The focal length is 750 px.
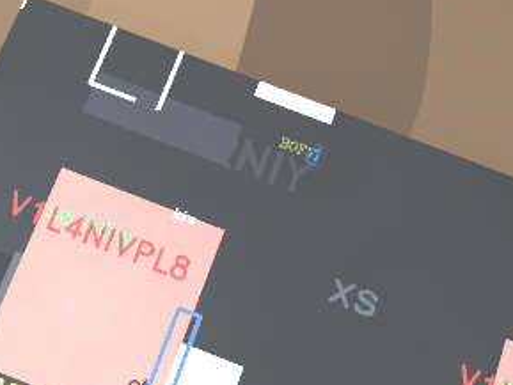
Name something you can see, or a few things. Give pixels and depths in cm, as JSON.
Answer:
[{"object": "book", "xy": [178, 332], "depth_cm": 17.7}]

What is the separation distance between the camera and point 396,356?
0.601 feet

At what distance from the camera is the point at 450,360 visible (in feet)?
0.606

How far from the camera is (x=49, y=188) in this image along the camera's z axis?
0.595 feet

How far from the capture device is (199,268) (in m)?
0.182

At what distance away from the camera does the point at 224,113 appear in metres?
0.193
